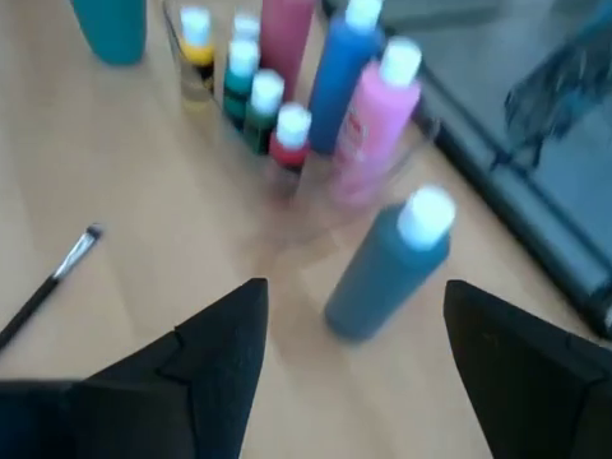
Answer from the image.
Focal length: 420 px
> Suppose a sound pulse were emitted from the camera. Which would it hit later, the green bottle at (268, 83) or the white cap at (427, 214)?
the green bottle
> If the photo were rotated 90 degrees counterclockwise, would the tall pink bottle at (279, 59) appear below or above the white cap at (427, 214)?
below
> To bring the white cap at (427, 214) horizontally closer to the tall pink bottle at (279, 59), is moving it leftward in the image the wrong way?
no
